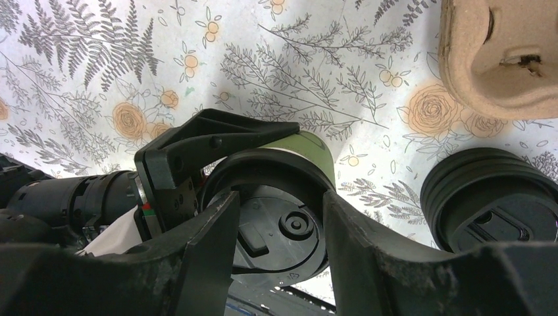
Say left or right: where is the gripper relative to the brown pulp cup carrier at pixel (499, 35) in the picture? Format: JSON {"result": "left"}
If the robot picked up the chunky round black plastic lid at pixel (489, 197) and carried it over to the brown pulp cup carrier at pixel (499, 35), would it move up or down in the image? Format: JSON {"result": "up"}
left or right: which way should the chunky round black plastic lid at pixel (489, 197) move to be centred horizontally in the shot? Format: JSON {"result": "left"}
